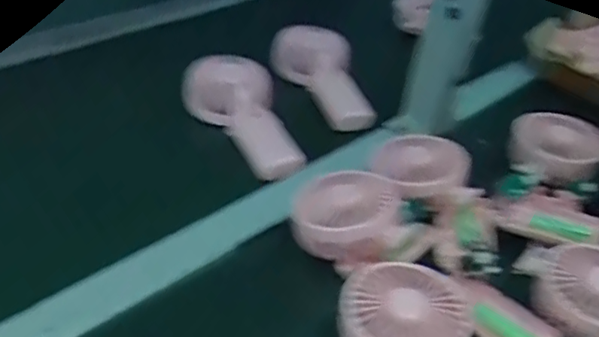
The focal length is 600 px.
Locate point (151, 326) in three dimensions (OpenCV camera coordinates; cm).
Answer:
(-10.7, 11.4, 43.1)

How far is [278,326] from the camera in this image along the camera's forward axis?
441mm

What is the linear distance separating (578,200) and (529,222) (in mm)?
78

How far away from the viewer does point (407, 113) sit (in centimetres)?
73.4

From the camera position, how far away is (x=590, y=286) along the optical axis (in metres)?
0.47

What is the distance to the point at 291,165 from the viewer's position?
1.902 ft

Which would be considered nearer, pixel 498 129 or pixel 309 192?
pixel 309 192

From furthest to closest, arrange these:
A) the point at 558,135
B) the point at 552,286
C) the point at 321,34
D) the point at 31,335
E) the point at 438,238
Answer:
the point at 321,34 → the point at 558,135 → the point at 438,238 → the point at 552,286 → the point at 31,335

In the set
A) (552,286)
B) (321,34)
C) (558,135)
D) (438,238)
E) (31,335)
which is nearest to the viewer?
(31,335)

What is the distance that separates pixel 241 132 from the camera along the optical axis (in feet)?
2.00

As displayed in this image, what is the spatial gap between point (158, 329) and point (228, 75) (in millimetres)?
285

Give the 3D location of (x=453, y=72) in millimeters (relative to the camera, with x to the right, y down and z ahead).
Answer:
(159, -99, 616)

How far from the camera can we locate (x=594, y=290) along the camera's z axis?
464 millimetres

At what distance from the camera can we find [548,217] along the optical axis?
1.792ft

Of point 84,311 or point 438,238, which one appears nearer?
point 84,311

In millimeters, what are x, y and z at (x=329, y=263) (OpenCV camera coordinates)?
(25, 79, 495)

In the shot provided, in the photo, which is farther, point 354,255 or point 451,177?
point 451,177

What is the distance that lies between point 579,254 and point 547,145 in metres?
0.16

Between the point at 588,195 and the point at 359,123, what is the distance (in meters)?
0.24

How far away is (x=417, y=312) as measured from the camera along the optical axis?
0.42m

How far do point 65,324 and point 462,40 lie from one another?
434 millimetres

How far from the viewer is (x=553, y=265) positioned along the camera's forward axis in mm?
482

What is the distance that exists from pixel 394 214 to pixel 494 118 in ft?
0.70
